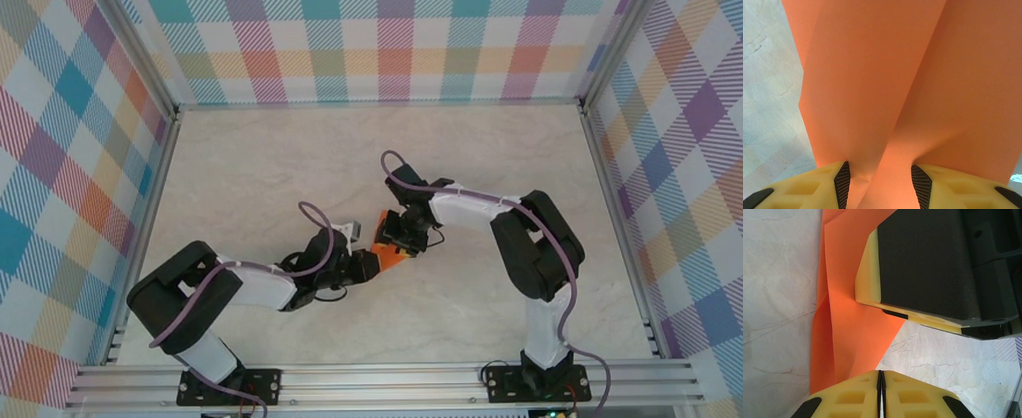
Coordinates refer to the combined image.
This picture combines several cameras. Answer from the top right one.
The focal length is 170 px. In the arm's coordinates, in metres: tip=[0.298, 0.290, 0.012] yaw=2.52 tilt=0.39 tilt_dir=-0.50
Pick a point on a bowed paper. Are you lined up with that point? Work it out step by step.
Bowed paper: pixel (874, 87)
Going straight down, the gripper lands at: (883, 169)
Error right in the image ≈ -0.003 m
Error up in the image ≈ 0.048 m
Image right, in the arm's axes = (cos(yaw), sin(yaw)) = (cos(2.52), sin(2.52)) = (-0.813, 0.582)
Image up, in the arm's axes = (-sin(yaw), cos(yaw)) = (-0.582, -0.813)
Move = error right × image right + error up × image up = -0.003 × (-0.813, 0.582) + 0.048 × (-0.582, -0.813) = (-0.025, -0.041) m
Goal = tip + move = (0.298, 0.290) + (-0.025, -0.041) = (0.273, 0.249) m
Distance to move = √((-0.025)² + (-0.041)²) = 0.048 m
Lined up (within 0.02 m)? 0.048 ≥ 0.02, so no
